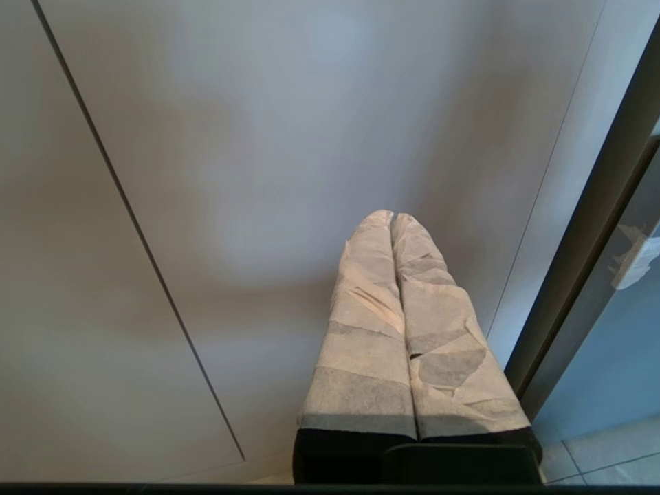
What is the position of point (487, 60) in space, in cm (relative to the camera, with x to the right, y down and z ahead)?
(14.0, -16.6, 39.3)

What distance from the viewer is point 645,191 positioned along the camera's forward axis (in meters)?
0.497

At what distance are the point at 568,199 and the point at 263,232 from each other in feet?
1.231

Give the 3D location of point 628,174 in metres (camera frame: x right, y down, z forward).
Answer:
(0.353, -0.087, 0.514)

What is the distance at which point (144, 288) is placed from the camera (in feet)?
1.606

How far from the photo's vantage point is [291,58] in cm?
35.8

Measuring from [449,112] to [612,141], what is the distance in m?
0.244

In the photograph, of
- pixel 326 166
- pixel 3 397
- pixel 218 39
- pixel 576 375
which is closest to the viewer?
pixel 218 39

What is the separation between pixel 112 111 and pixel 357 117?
0.201 meters

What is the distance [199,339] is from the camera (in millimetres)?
570

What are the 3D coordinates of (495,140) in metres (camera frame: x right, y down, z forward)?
(0.171, -0.111, 0.457)

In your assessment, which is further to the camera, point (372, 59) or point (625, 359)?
point (625, 359)

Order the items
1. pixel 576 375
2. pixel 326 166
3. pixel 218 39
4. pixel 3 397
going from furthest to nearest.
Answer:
pixel 576 375
pixel 3 397
pixel 326 166
pixel 218 39

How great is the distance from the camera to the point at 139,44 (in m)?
0.329

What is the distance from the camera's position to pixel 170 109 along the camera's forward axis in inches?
14.37

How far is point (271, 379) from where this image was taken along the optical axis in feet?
2.205

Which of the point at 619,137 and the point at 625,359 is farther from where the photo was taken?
the point at 625,359

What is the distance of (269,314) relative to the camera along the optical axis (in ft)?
1.861

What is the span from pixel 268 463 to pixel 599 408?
2.212 ft

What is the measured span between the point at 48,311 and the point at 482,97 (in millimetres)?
488

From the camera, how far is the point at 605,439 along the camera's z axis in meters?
0.991

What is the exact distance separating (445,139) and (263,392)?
46.8cm

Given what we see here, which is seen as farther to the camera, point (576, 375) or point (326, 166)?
point (576, 375)
